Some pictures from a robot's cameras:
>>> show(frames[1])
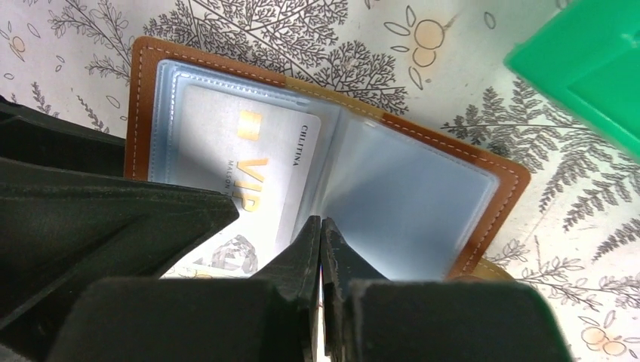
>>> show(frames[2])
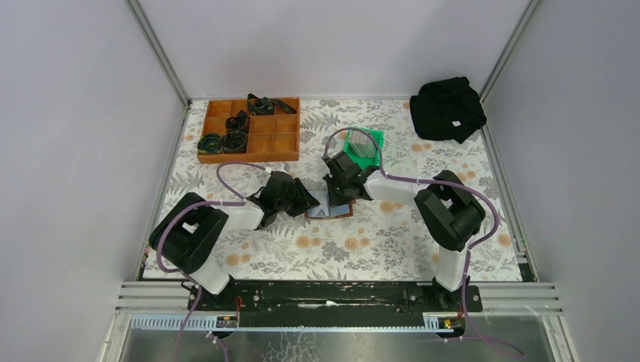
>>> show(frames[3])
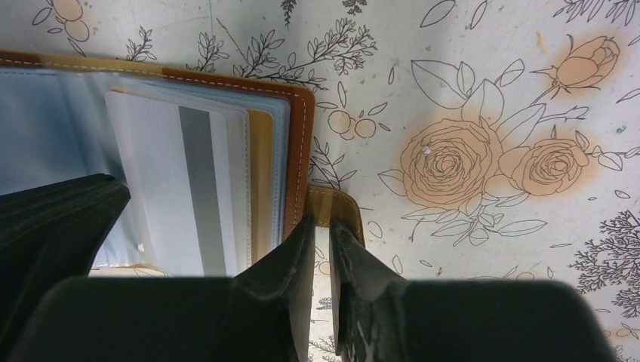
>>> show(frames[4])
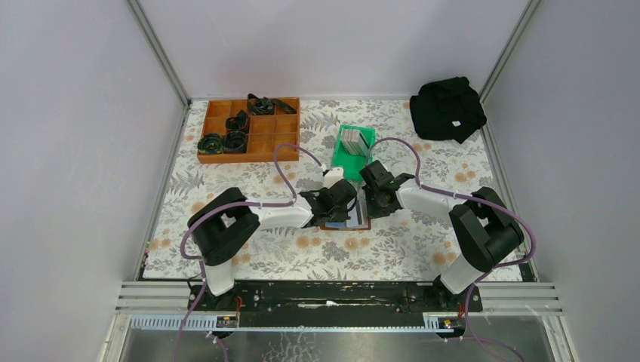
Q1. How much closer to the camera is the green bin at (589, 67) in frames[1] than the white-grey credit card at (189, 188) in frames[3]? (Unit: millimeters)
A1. 61 millimetres

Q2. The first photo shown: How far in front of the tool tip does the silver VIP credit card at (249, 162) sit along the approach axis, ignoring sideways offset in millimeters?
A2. 12 millimetres

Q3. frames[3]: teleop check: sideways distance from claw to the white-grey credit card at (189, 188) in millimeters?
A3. left: 56 millimetres

